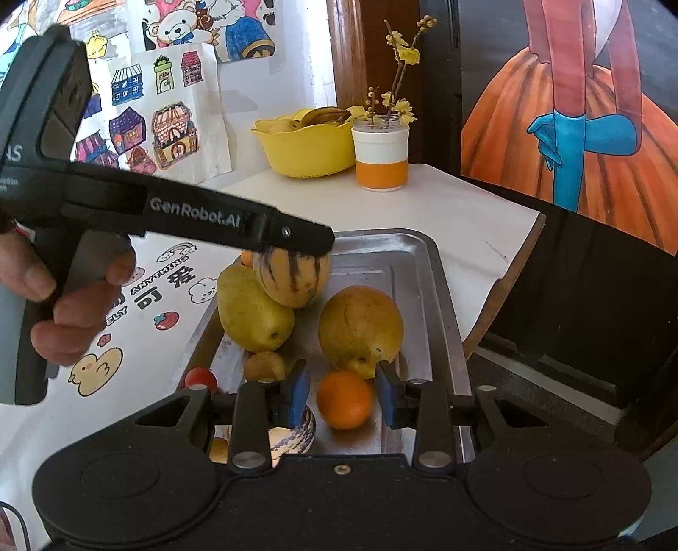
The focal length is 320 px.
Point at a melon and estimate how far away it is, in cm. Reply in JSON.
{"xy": [293, 278], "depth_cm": 19.0}
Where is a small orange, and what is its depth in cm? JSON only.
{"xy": [344, 395], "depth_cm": 16.7}
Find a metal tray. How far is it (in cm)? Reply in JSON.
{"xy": [401, 262], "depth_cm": 29.6}
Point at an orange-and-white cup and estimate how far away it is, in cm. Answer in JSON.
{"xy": [380, 146], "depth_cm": 40.0}
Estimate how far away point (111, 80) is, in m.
0.288
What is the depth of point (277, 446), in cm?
12.7
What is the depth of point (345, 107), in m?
0.552
